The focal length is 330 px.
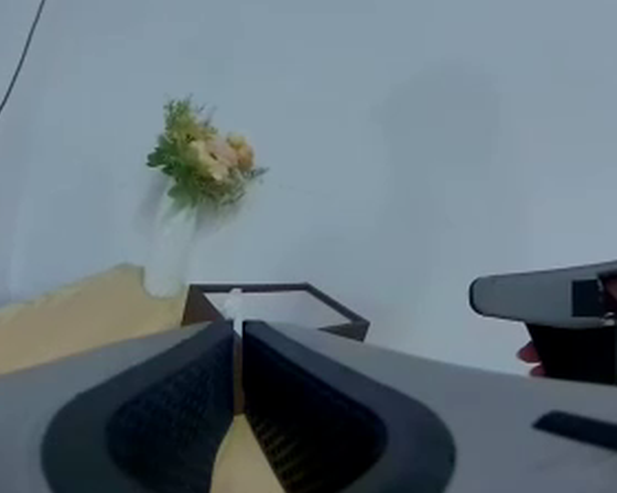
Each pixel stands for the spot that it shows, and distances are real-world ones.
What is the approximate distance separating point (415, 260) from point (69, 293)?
0.555 m

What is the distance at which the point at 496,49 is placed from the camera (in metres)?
0.518

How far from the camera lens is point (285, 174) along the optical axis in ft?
1.873

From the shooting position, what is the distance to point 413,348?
0.601 metres

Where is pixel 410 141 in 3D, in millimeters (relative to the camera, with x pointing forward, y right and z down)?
(551, 179, -171)

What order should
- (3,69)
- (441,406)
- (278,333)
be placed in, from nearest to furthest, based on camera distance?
(441,406), (278,333), (3,69)

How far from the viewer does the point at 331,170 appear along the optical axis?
56.6 centimetres

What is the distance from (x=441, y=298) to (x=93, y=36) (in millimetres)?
900

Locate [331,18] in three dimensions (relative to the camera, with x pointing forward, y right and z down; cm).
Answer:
(52.4, 6.0, -41.2)

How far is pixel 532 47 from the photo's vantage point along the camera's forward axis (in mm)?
513

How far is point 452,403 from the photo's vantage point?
66 mm

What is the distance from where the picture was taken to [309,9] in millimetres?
523

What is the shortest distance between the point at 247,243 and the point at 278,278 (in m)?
0.083

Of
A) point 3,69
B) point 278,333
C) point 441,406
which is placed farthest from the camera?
point 3,69

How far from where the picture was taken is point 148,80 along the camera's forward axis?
0.557 metres

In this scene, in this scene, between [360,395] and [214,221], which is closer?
[360,395]

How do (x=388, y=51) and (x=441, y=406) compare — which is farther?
(x=388, y=51)

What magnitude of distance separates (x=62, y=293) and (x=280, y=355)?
0.488m

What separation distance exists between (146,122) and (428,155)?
534 mm

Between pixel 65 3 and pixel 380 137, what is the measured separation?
32.01 inches

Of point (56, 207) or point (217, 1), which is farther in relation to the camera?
point (56, 207)

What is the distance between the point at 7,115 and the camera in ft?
1.720

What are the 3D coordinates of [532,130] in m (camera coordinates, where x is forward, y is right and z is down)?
(0.536, 0.406, -0.181)
